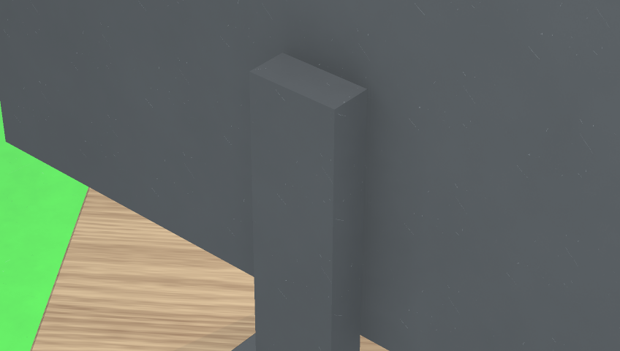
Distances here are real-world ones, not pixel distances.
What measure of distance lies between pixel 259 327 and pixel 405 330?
0.292ft

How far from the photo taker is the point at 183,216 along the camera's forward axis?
876 millimetres

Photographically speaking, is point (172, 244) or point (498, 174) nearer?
point (498, 174)

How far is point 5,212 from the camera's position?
216.6 centimetres

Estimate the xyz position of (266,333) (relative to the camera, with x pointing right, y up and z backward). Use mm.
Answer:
(-24, -88, -825)

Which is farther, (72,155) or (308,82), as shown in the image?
(72,155)

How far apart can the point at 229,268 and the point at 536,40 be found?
0.464 metres

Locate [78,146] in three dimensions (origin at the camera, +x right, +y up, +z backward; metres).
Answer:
(-0.143, 0.018, -0.918)

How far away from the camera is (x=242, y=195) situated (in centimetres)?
82.9

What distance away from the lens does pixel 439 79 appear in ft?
2.264

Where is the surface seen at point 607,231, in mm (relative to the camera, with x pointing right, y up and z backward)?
(133, -25, -662)

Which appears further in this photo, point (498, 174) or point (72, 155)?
point (72, 155)

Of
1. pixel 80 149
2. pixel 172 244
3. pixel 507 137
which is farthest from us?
pixel 172 244

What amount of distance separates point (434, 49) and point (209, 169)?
0.200 meters

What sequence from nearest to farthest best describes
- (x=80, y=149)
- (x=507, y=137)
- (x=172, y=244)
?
(x=507, y=137), (x=80, y=149), (x=172, y=244)

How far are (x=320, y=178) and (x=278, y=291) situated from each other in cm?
9.1

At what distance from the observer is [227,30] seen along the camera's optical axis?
77.5cm

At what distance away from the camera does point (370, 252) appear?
30.60 inches

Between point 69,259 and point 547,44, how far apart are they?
52.4 cm

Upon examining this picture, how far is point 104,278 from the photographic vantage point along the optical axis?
1.050 metres

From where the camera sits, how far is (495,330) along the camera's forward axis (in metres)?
0.740

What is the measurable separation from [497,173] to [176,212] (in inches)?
9.90

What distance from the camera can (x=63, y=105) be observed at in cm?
90.9
